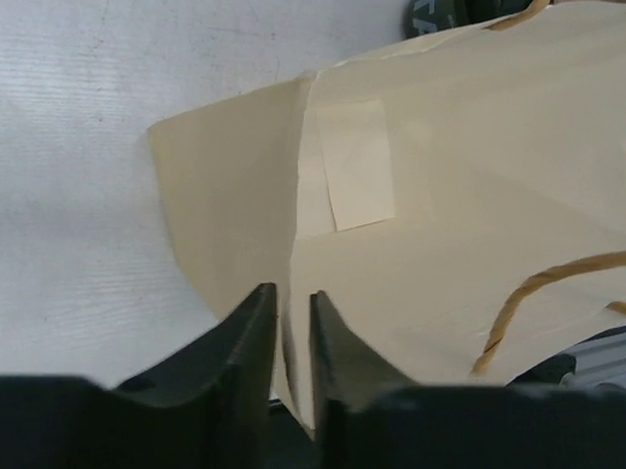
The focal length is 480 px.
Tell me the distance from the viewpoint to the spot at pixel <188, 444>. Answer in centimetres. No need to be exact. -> 5 centimetres
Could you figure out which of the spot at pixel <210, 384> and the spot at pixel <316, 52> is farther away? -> the spot at pixel <316, 52>
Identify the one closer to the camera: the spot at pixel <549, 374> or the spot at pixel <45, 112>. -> the spot at pixel <45, 112>
